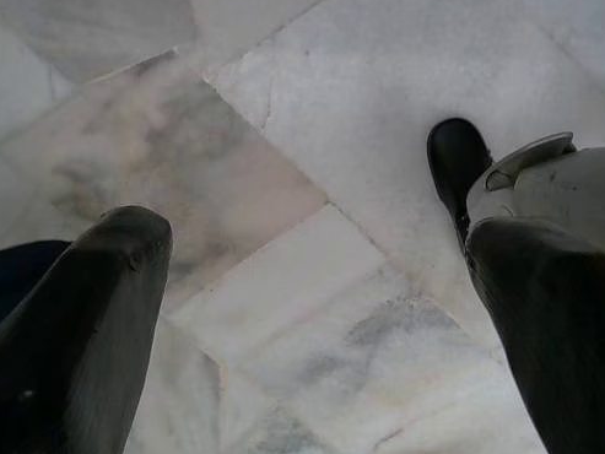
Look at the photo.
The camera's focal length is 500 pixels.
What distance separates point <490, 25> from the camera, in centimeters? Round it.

57

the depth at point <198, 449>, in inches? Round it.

31

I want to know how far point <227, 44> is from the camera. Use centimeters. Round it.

63

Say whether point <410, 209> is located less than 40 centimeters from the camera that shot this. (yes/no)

No.

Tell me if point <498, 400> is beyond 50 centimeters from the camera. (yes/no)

Yes.

